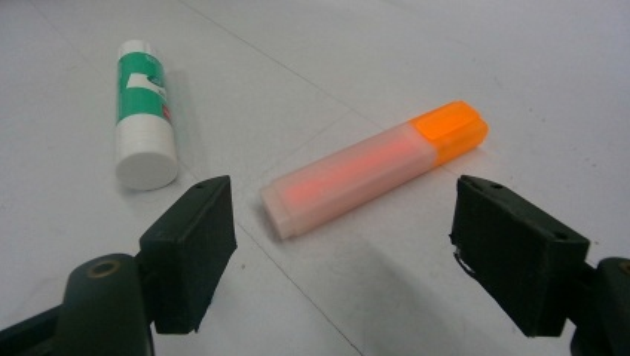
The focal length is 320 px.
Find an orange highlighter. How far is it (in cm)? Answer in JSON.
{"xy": [372, 168], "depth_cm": 14.4}
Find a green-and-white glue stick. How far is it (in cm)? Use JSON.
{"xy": [143, 111], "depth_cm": 15.1}
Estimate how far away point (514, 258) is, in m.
0.073
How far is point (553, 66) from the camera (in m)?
0.214
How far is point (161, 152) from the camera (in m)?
0.140
